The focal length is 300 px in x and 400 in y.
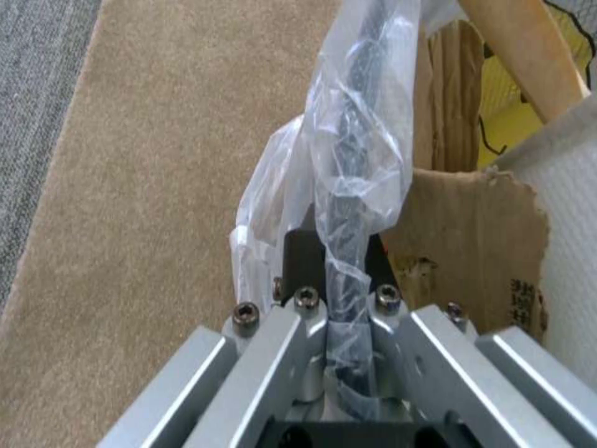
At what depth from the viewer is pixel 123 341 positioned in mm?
325

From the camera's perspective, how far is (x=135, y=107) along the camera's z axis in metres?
0.412

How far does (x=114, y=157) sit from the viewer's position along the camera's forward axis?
385 millimetres

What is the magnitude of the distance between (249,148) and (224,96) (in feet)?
0.246

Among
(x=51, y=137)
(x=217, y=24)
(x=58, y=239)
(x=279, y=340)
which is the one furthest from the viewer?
(x=217, y=24)

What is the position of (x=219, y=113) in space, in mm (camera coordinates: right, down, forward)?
(-111, -121, 433)

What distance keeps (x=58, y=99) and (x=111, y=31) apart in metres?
0.106

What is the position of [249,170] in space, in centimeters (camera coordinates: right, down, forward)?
(-6.5, -5.7, 41.3)

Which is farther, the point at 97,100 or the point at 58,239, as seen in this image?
the point at 97,100

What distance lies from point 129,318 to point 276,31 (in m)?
0.390

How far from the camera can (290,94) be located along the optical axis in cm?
46.5

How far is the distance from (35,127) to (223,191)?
9.68 inches

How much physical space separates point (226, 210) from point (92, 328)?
175 millimetres

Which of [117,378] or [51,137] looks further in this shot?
[51,137]

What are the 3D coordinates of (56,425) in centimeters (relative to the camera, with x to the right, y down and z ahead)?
(-23.5, 14.6, 29.3)

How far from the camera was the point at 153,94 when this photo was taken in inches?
16.64

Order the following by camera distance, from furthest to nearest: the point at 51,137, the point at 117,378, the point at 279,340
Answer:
the point at 51,137 → the point at 117,378 → the point at 279,340

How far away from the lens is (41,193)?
0.358 m

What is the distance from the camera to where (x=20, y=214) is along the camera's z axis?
1.143 feet

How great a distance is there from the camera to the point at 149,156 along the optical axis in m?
0.394

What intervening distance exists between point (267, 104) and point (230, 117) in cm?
5.7

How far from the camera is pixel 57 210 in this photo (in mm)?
353
